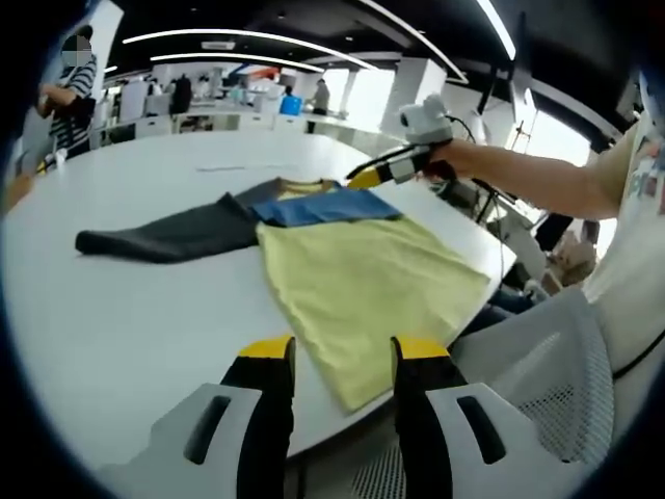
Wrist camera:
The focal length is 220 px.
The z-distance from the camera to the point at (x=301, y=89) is 512 centimeters.
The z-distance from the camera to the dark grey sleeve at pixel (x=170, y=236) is 24 centimeters.
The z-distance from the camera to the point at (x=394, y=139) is 322 centimeters.
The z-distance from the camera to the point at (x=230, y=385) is 6 centimeters.
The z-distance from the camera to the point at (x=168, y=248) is 22 centimeters.
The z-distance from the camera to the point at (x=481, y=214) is 166 centimeters.
